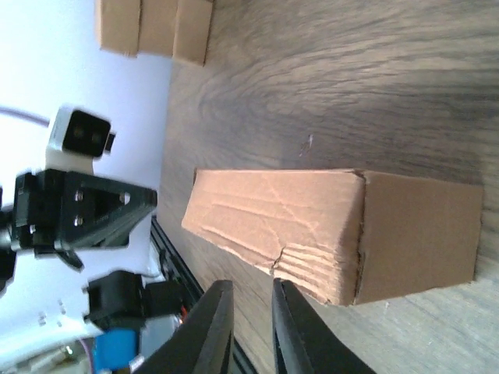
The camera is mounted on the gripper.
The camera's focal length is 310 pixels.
the box at (357, 237) estimated length	196 millimeters
grip width for the box at (357, 237)	51 millimeters
